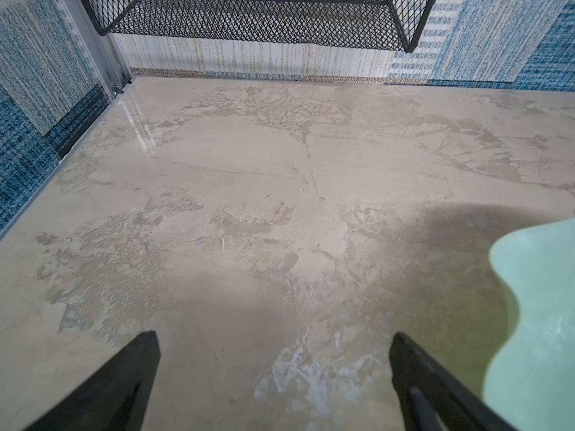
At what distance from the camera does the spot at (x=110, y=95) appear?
386 mm

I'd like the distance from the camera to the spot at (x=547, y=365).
153 mm

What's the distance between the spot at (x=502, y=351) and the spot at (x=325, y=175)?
177 mm

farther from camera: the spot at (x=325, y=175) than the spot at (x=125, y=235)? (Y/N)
Y

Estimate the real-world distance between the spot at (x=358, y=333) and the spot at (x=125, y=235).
194 mm

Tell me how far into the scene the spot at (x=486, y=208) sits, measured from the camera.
232 mm

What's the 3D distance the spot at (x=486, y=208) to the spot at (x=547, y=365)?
122 mm

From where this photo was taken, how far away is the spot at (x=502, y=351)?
101 mm

